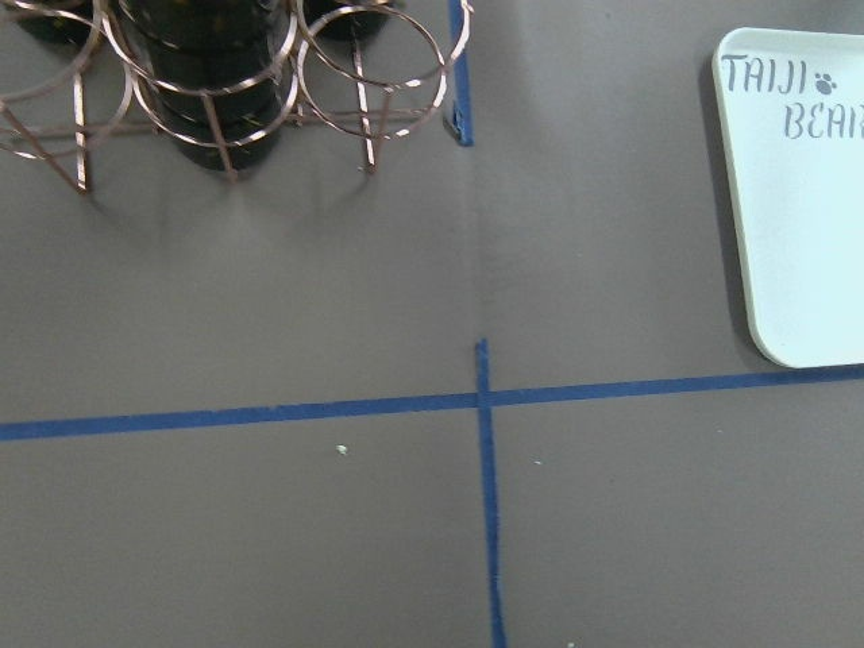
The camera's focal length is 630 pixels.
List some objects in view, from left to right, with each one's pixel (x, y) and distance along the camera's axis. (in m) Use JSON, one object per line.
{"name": "black bottle", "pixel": [60, 30], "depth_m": 0.374}
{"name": "black bottle", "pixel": [188, 43], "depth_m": 0.277}
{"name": "black bottle", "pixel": [361, 26], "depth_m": 0.423}
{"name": "white rectangular tray", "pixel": [791, 103], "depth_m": 0.497}

